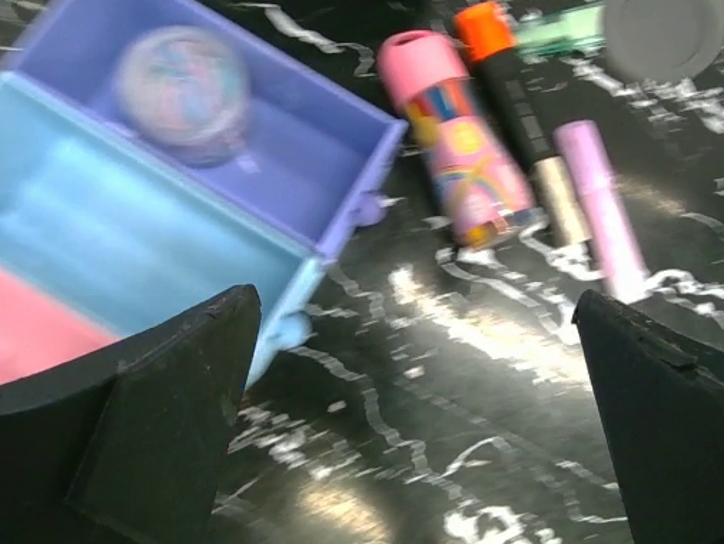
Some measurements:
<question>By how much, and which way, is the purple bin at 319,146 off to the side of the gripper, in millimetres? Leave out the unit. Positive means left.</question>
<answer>63</answer>
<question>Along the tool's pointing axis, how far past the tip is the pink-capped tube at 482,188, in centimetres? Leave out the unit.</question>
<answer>13.2</answer>
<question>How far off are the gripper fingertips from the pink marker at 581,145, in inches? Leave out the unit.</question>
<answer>9.1</answer>
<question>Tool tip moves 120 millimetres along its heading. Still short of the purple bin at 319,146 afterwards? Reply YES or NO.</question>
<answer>YES.</answer>
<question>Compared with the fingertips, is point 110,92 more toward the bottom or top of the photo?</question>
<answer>Top.</answer>
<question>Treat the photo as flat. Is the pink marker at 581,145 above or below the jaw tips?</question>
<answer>Above.</answer>
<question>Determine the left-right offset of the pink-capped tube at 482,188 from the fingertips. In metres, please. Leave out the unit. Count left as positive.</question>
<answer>-0.032</answer>
